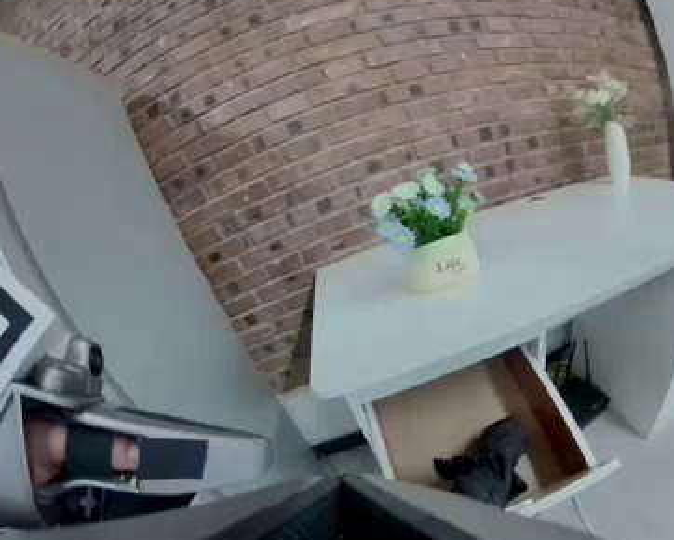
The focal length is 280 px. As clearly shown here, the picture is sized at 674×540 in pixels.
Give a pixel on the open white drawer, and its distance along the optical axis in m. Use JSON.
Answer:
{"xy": [427, 419], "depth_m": 0.462}

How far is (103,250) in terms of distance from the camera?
41.9cm

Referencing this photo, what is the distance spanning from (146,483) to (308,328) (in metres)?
0.850

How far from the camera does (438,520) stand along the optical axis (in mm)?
52

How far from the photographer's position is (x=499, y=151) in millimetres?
846

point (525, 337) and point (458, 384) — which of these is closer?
point (525, 337)

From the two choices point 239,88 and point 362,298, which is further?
point 239,88

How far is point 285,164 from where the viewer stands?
31.72 inches

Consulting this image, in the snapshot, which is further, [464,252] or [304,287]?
[304,287]

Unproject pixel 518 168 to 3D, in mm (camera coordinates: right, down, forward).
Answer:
(604, -367, 863)

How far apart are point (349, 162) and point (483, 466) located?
791 mm

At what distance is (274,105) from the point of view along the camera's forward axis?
76.3cm

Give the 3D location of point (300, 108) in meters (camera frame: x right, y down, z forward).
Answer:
(-0.101, -0.457, 0.773)

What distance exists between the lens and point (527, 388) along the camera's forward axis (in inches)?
16.16

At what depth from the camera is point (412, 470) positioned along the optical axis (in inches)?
15.67

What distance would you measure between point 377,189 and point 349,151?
0.439ft

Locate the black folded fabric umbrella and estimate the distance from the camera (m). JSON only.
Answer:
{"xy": [486, 462], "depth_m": 0.259}

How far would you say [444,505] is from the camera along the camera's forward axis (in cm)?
6.1

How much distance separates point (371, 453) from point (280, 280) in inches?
30.07
